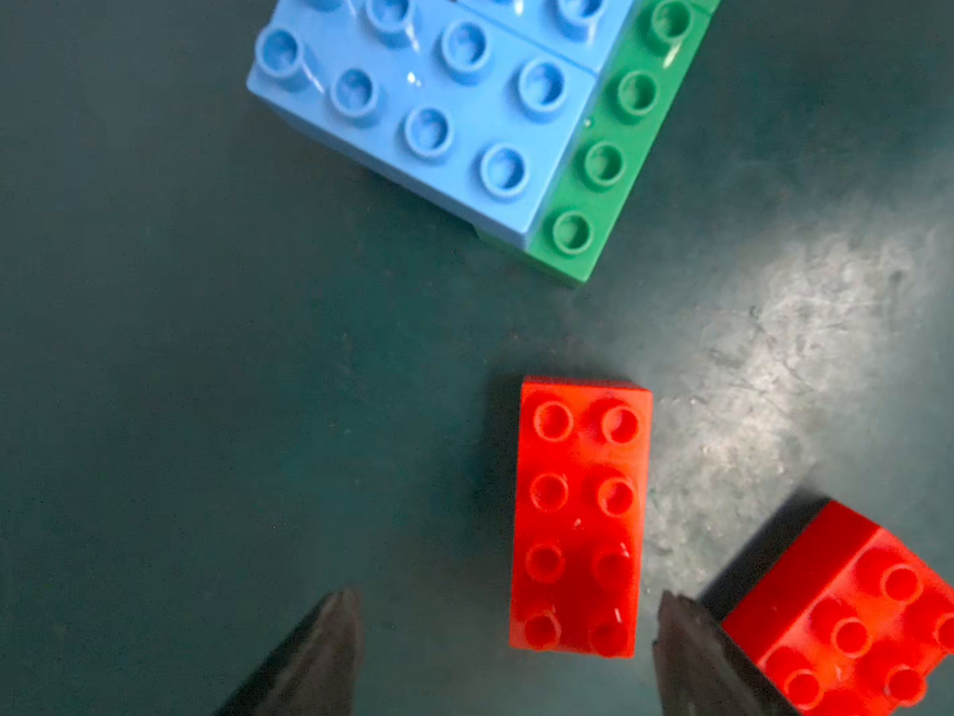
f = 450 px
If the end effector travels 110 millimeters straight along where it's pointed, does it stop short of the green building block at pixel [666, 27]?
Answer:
no
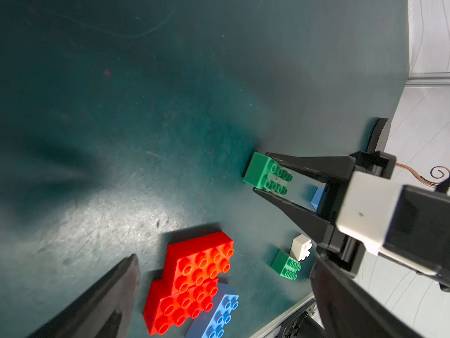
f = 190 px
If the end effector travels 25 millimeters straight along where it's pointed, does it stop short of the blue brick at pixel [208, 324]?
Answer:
yes
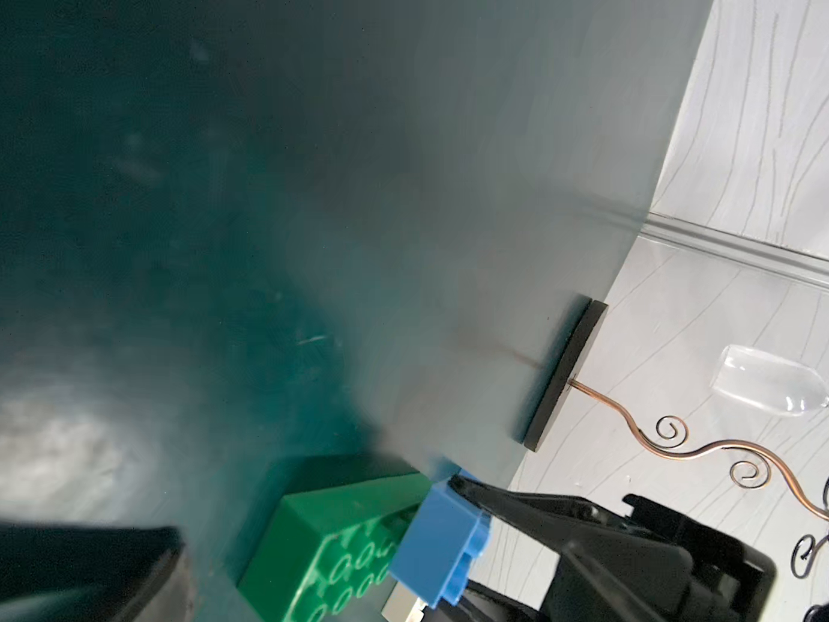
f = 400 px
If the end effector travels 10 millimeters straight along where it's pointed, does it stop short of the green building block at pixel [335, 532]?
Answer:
yes
